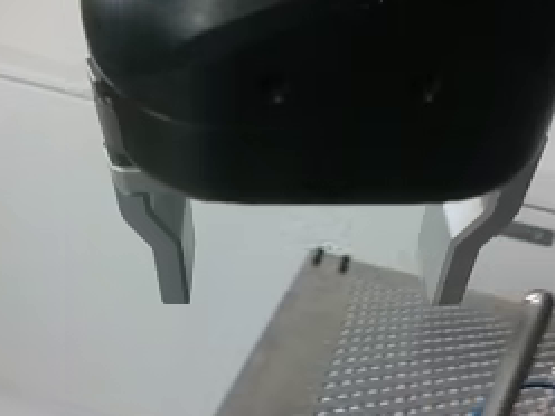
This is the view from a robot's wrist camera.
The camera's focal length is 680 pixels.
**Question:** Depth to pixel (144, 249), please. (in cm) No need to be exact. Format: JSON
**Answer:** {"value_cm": 132}

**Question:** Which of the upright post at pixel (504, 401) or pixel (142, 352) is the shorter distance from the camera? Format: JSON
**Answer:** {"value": "upright post at pixel (504, 401)"}

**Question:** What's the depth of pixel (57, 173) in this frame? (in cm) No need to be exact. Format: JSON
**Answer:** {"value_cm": 133}

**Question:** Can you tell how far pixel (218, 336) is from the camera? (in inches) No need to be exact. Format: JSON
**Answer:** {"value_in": 52}

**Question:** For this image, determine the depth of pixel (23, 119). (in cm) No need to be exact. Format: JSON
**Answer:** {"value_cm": 132}

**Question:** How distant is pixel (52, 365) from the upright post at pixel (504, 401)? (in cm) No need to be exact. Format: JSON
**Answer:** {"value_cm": 132}

